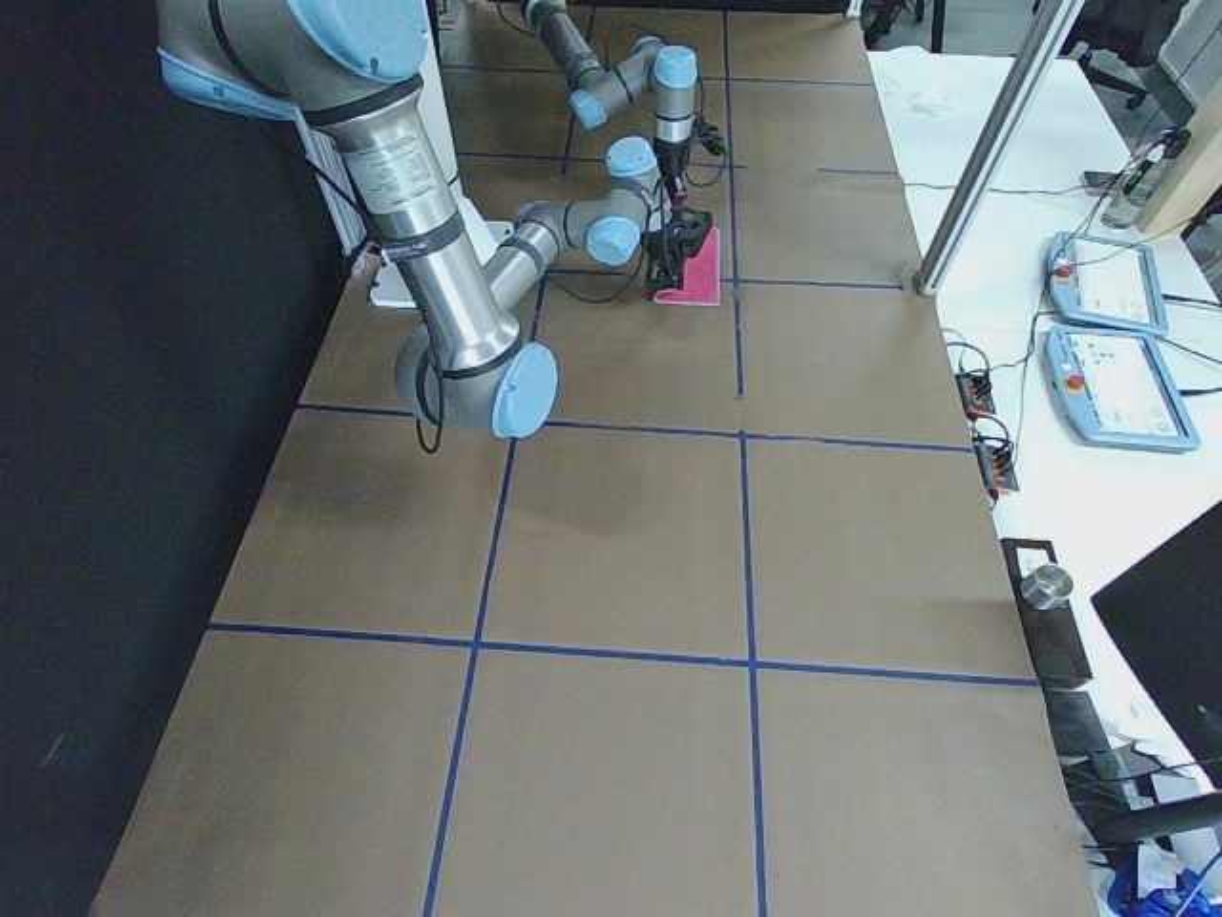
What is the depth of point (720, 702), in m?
0.980
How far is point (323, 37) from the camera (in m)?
0.563
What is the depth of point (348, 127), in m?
0.624
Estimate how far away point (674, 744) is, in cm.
94.7
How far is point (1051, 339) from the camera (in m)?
1.486
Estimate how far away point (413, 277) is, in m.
0.746
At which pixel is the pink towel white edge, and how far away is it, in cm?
(701, 287), 143.5 cm
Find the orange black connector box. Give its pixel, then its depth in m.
(974, 386), 1.381 m
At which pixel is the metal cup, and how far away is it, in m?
(1043, 587), 1.081 m
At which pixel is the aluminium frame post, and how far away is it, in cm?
(1043, 35), 102.4 cm
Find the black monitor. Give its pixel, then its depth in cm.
(1165, 614), 88.2 cm
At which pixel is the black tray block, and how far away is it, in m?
(1053, 639), 1.066 m
